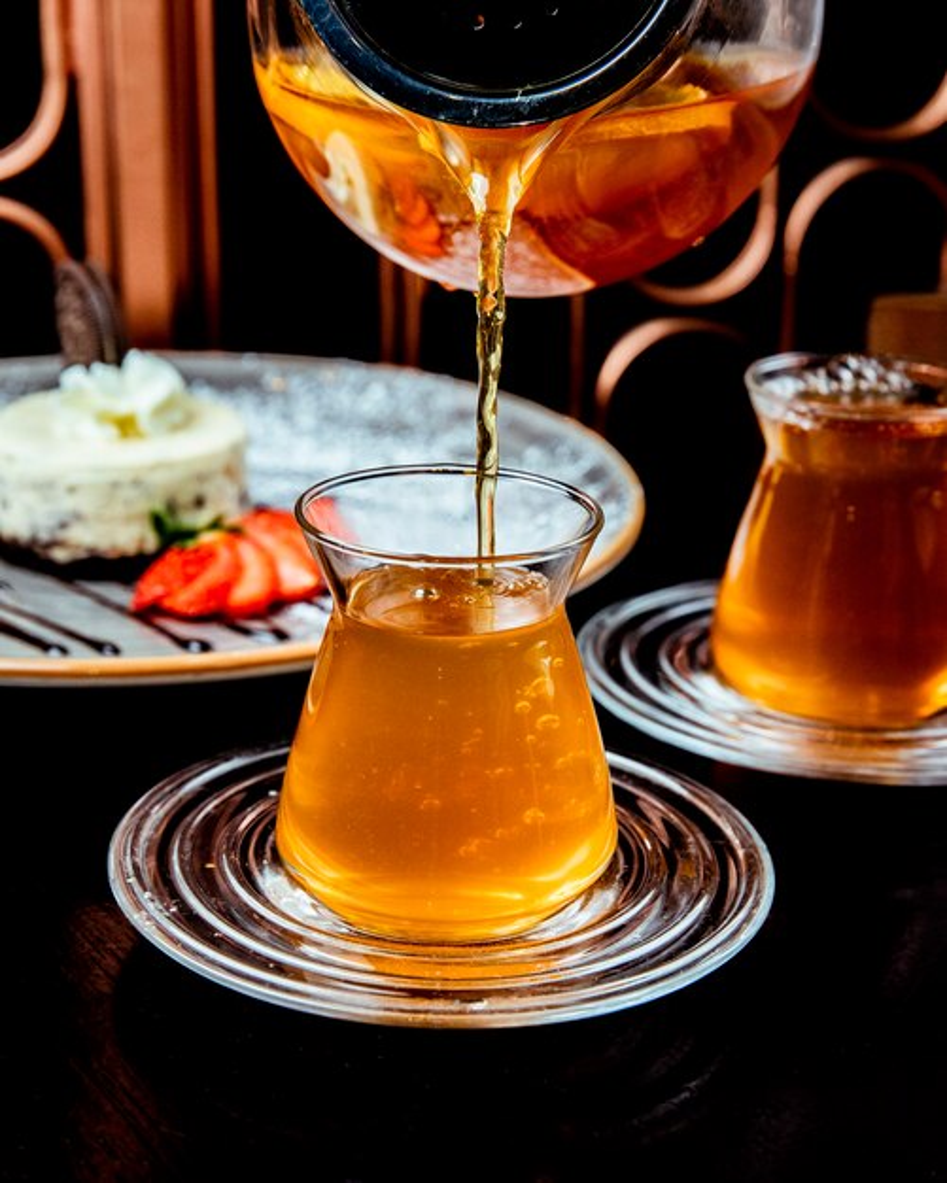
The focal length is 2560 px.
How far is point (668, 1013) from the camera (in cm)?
43.7
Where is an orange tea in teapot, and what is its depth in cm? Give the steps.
Location: (539, 172)
Edges: (301, 172), (774, 161)
Span in pixels = √((774 − 301)² + (172 − 161)²) = 473 px
Actual span ≈ 8.9 cm
Distance from the camera = focal length × actual span / span in pixels = 2560 × 8.9 / 473 = 48.2 cm
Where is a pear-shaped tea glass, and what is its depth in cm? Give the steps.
Location: (447, 711)
Edges: (447, 465), (447, 942)
Span in pixels = 942 − 465 = 477 px
Actual span ≈ 8.1 cm
Distance from the camera = focal length × actual span / span in pixels = 2560 × 8.1 / 477 = 43.5 cm
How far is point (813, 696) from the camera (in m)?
0.539
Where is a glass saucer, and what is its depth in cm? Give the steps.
Location: (477, 985)
Edges: (114, 889), (760, 923)
Span in pixels = √((760 − 114)² + (923 − 889)²) = 647 px
Actual span ≈ 11.0 cm
Distance from the camera = focal length × actual span / span in pixels = 2560 × 11.0 / 647 = 43.5 cm
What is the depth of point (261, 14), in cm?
48.9
